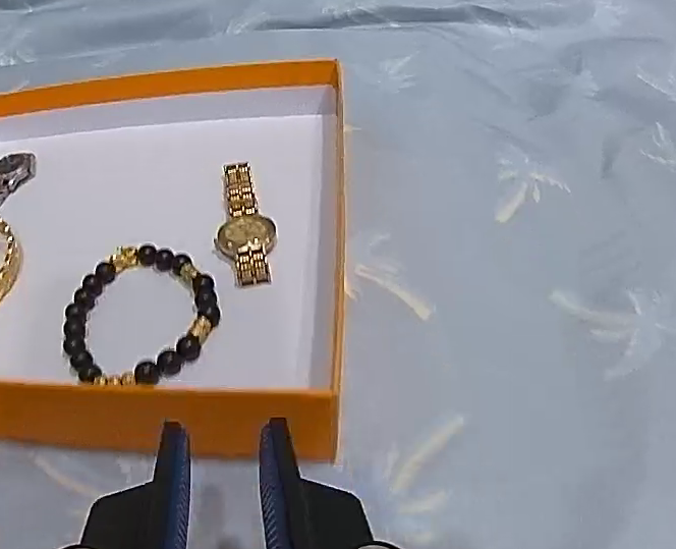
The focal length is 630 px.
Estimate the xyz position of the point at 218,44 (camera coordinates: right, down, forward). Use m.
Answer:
(-0.077, -0.156, 0.402)

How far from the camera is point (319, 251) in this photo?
24.2 centimetres

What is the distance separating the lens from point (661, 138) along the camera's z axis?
289mm

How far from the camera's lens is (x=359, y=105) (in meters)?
0.329

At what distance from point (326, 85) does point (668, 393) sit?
0.709ft

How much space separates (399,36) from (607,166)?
0.174m

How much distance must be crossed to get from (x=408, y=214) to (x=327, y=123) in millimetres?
82

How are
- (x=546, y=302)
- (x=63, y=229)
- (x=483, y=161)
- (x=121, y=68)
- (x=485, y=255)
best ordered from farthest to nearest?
(x=121, y=68) > (x=483, y=161) > (x=63, y=229) > (x=485, y=255) > (x=546, y=302)

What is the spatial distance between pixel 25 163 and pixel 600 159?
28.5cm

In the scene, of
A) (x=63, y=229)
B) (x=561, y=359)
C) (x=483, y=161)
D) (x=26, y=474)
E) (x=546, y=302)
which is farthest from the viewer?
(x=483, y=161)

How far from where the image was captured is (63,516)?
0.158m

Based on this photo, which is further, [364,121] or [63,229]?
[364,121]

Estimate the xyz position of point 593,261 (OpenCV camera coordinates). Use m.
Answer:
(0.099, -0.005, 0.231)

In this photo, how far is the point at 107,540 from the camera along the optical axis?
3.11 inches

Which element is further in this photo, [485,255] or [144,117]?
[144,117]

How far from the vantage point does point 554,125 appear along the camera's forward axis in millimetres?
303

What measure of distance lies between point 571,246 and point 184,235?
0.156m

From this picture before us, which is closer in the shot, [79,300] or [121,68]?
[79,300]

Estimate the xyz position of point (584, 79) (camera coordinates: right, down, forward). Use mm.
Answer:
(146, -110, 333)

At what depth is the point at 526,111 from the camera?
31.6 cm

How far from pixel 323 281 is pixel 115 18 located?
317 mm

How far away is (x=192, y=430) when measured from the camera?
0.164m

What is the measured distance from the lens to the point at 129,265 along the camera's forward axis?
238 mm
